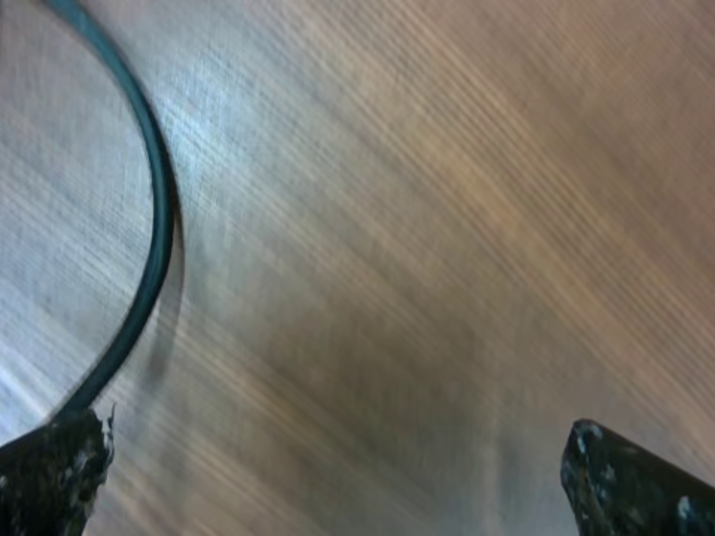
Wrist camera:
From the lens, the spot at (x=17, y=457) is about 0.07 m away.
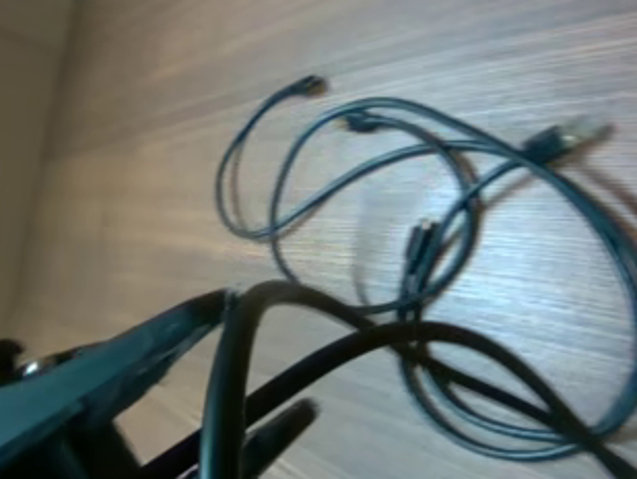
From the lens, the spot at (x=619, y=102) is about 0.36 m away.
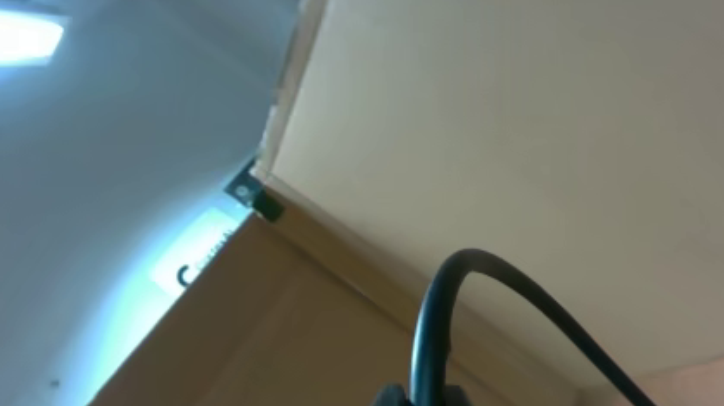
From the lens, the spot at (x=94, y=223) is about 2.51 m away.
